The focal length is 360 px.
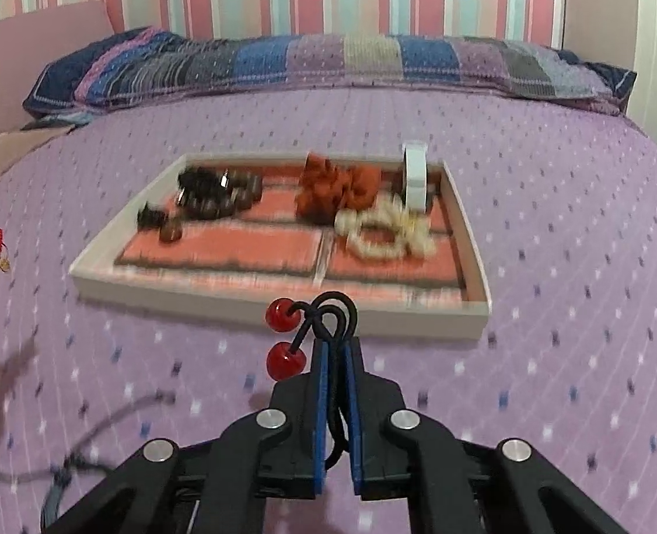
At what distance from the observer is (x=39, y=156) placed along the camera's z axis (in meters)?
0.68

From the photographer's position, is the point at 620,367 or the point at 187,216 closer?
the point at 620,367

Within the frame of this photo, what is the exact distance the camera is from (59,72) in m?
0.99

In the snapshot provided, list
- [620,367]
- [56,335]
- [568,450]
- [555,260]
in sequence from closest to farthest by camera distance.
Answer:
[568,450] → [620,367] → [56,335] → [555,260]

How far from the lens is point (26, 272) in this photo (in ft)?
1.01

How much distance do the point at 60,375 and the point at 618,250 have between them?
53.4 centimetres

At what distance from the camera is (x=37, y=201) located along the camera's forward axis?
1.530ft

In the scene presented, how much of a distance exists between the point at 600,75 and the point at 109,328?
1.46 metres

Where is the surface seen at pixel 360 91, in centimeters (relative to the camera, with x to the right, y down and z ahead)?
(8.3, -45.9, 86.4)

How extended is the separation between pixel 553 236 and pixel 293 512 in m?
0.35

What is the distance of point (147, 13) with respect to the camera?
1331 millimetres

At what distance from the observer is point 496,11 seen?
1175 millimetres

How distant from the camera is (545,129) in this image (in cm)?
63.1

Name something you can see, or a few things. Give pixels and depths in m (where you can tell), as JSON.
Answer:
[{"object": "tray", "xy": [239, 306], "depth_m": 0.237}, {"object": "white ring", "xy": [413, 172]}, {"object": "orange scrunchie", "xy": [334, 187], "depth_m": 0.330}, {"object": "black leather bracelet", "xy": [63, 473]}, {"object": "cream bracelet", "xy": [384, 233]}]

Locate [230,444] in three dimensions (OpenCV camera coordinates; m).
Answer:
(-0.020, 0.036, 0.065)

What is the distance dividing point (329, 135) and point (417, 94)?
42.7 centimetres

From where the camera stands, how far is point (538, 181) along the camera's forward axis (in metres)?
0.43

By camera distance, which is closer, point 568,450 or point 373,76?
point 568,450
